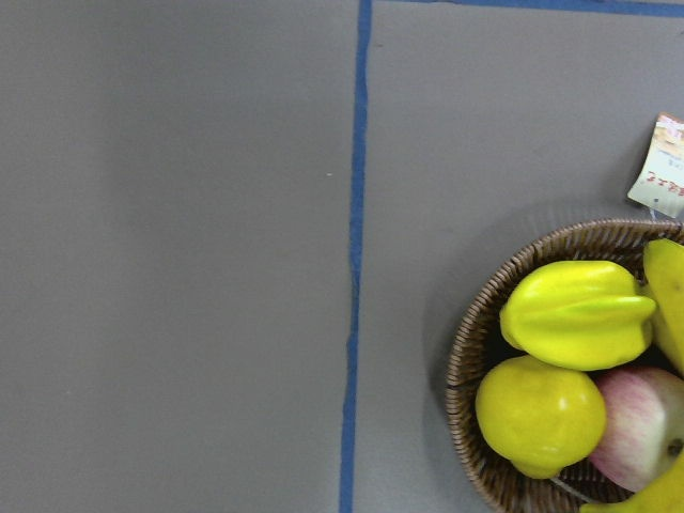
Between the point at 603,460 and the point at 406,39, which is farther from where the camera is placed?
the point at 406,39

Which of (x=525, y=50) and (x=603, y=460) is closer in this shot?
(x=603, y=460)

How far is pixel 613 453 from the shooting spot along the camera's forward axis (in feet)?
1.014

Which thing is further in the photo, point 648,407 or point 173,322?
point 173,322

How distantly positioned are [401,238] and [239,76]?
164 mm

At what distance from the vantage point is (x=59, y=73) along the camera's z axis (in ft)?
1.128

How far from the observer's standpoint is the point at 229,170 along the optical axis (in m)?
0.354

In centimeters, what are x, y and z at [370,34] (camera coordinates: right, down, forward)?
(2.0, -15.9, 35.7)

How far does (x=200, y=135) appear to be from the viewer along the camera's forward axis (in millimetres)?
352

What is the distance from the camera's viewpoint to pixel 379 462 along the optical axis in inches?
14.50

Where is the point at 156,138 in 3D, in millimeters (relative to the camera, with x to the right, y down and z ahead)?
(-132, -83, 350)

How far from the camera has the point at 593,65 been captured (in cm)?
36.9

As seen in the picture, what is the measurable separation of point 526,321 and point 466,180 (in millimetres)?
115

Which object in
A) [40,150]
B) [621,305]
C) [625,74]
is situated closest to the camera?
[621,305]

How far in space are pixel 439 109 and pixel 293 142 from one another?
11.0 centimetres

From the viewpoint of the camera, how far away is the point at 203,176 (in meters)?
0.353

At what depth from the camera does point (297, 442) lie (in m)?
0.364

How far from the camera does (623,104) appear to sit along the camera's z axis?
0.372 m

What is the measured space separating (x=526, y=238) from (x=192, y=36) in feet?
0.927

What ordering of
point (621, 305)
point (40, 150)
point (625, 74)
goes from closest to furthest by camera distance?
point (621, 305) < point (40, 150) < point (625, 74)

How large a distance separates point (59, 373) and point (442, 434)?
11.11 inches

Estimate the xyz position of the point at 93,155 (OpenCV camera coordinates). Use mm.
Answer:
(-176, -70, 347)

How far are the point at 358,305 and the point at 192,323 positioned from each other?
121 mm
